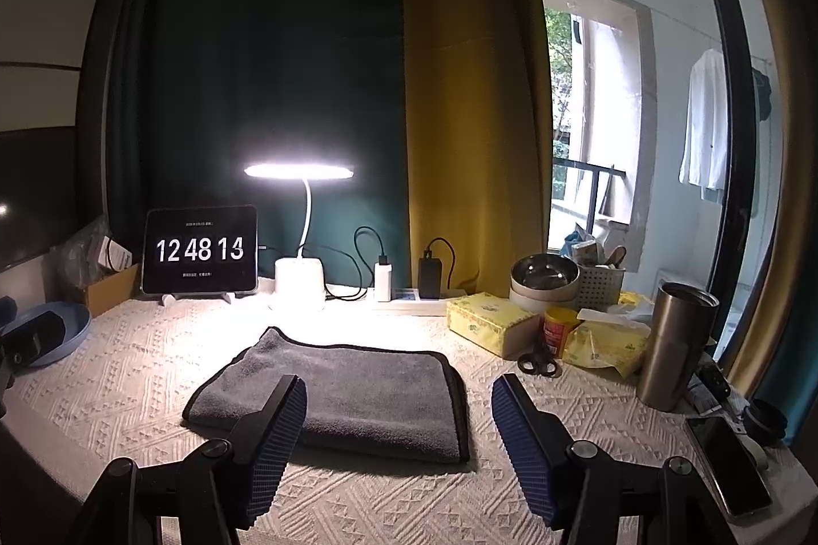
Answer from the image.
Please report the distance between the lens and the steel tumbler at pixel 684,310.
30.9 centimetres

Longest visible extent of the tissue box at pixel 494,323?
14.9 centimetres

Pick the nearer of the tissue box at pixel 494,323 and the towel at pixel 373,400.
the towel

